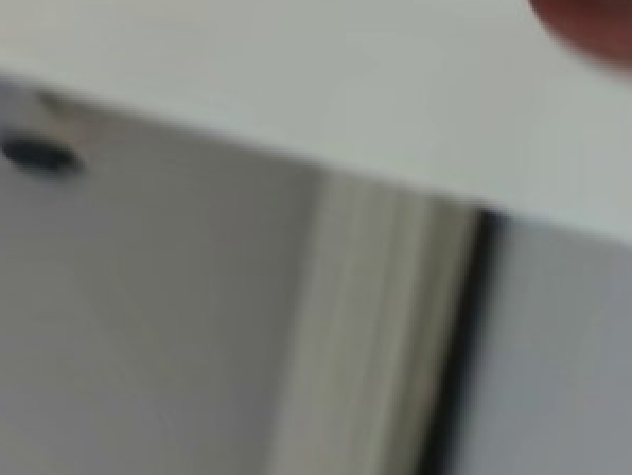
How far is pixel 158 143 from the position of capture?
1.371 meters

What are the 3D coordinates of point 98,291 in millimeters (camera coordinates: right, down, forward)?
(-226, 56, 1358)

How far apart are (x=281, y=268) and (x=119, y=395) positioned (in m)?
0.215

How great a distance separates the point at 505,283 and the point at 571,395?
0.501ft

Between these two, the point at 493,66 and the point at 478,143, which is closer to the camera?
the point at 493,66

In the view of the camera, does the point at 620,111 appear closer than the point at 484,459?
Yes

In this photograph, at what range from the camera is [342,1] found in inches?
16.09

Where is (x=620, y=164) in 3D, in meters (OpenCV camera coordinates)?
(0.123, -0.030, 0.523)

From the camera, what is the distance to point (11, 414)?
1339mm

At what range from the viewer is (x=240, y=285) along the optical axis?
1.382 metres

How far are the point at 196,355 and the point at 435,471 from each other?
14.60 inches

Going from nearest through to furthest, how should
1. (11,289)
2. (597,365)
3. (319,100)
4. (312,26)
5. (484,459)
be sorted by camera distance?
(312,26) → (319,100) → (597,365) → (484,459) → (11,289)

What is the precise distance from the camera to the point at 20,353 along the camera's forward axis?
52.85 inches

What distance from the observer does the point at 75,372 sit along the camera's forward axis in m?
1.351

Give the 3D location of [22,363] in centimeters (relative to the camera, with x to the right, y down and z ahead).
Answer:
(-30.0, 13.0, 134.2)

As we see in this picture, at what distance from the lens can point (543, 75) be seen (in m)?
0.437

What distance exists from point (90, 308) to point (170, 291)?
0.276ft

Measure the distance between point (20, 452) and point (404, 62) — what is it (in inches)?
38.84

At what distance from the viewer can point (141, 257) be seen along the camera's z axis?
4.482 ft

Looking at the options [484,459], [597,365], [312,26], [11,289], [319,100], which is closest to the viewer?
[312,26]

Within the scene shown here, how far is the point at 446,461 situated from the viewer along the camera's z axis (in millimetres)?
1074

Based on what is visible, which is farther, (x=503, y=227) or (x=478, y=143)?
(x=503, y=227)

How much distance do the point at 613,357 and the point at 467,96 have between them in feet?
1.359
